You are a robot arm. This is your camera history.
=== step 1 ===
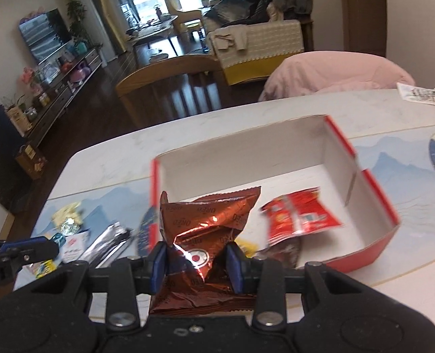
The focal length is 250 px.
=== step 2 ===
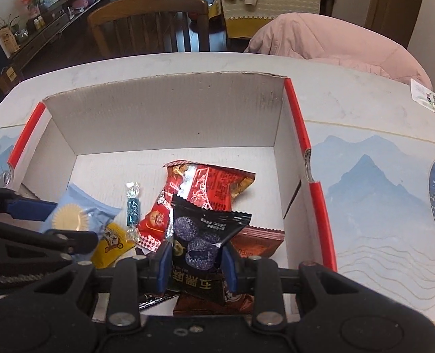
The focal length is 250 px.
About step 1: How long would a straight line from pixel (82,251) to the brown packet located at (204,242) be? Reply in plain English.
Looks like 36.8 cm.
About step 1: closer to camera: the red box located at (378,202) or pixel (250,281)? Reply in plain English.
Pixel (250,281), I think.
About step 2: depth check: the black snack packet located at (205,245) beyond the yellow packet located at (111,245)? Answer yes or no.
No
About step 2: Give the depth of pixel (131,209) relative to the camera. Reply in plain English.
26.3 cm.
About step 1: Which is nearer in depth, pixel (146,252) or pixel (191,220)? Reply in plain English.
Going with pixel (191,220).
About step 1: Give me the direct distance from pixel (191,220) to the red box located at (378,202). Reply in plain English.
23.7 cm or so.
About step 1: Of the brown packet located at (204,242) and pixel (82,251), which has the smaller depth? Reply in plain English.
I'd say the brown packet located at (204,242).
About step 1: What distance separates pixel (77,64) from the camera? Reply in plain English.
About 304.6 cm from the camera.
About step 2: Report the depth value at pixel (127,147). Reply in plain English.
Its depth is about 31.1 cm.
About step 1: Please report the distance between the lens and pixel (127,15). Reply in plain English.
Estimated at 387.3 cm.
